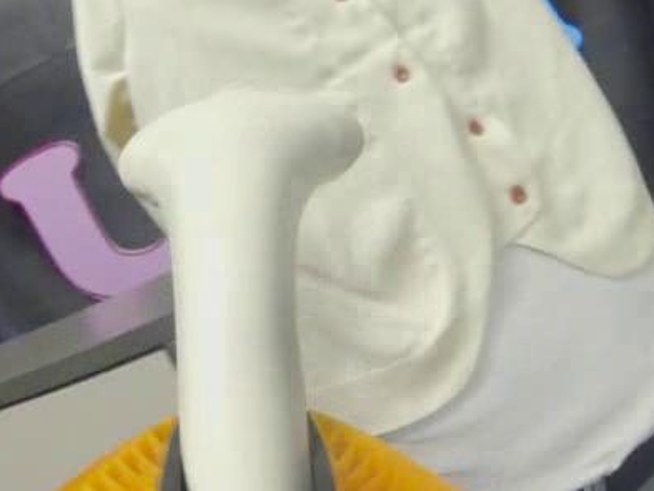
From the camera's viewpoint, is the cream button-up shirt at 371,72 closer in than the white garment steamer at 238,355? no
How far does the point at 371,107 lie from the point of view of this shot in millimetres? 447 mm
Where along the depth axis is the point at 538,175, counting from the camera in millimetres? 462 mm
